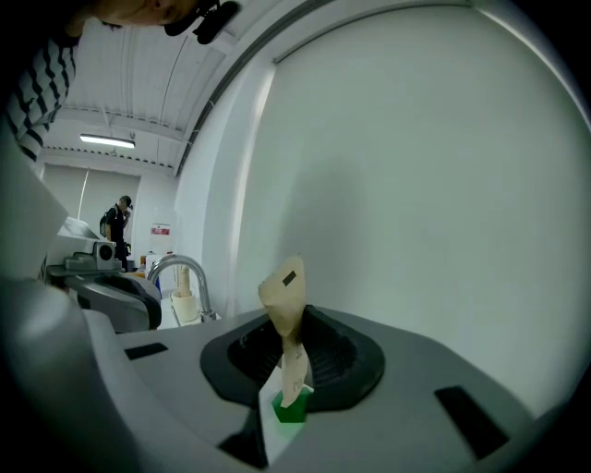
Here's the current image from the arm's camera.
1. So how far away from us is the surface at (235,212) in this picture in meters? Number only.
0.619
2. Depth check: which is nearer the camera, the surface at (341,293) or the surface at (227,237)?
surface at (341,293)
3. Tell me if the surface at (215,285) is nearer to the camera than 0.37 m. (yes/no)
no
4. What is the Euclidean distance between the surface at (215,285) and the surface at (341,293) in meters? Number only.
0.539
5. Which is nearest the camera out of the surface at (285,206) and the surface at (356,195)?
surface at (356,195)
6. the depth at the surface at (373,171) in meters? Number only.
0.277
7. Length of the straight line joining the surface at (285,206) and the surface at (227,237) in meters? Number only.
0.339
